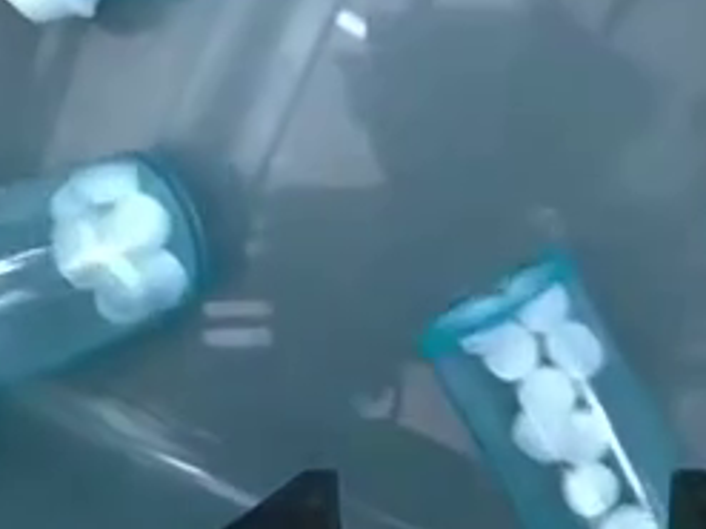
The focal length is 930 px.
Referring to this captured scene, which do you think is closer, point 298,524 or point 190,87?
point 298,524

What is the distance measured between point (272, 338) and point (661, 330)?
56 mm

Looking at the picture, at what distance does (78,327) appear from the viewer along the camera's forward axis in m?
0.118

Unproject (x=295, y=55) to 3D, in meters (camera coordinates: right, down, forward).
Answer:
(-0.007, -0.027, 0.127)

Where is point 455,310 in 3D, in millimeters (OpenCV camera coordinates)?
(14, 7, 128)

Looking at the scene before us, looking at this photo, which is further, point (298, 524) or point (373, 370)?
point (373, 370)

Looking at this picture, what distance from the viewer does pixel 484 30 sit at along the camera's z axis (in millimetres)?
125

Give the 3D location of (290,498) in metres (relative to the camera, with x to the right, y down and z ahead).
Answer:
(-0.006, 0.024, 0.095)

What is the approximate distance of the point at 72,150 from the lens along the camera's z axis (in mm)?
133

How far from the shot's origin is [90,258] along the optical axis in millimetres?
118

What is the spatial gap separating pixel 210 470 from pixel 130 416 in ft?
0.046

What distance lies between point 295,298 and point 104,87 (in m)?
0.038

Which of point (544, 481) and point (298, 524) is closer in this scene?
point (298, 524)

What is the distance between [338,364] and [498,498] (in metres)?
0.031

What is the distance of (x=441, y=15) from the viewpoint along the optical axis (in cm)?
12.5

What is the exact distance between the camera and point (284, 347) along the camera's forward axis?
13.4cm

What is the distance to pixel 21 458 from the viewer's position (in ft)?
0.423

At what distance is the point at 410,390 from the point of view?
0.440 feet

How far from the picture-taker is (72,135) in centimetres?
13.3

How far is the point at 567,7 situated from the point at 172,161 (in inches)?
2.25
